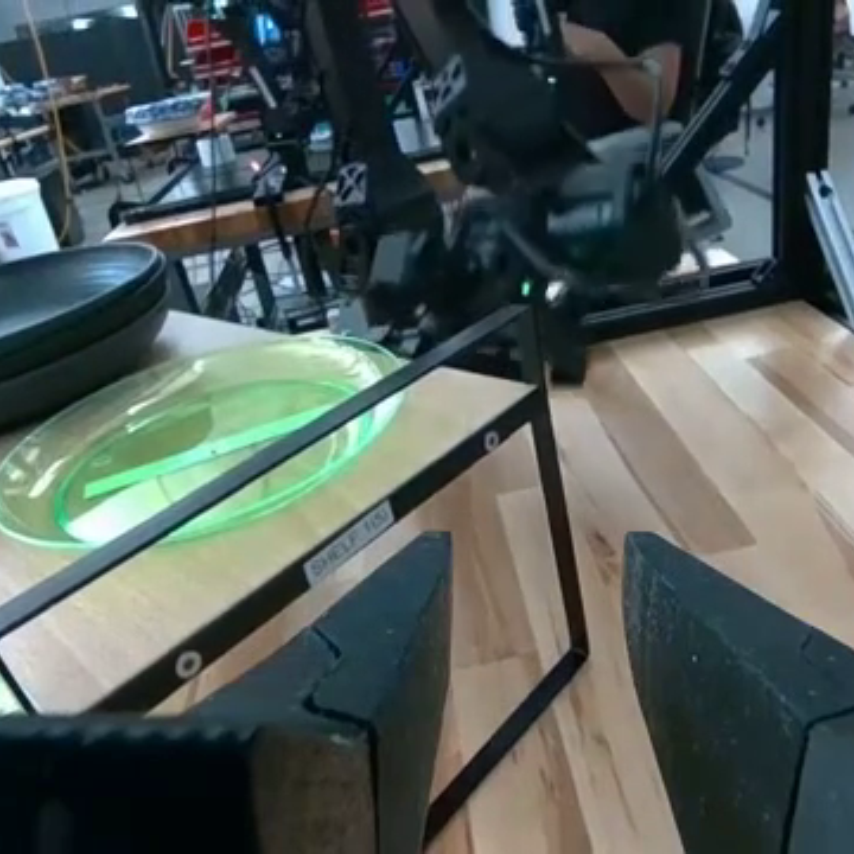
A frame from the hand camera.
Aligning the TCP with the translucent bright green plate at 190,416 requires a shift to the left.
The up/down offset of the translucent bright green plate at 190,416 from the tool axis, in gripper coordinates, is 5.2 cm down.
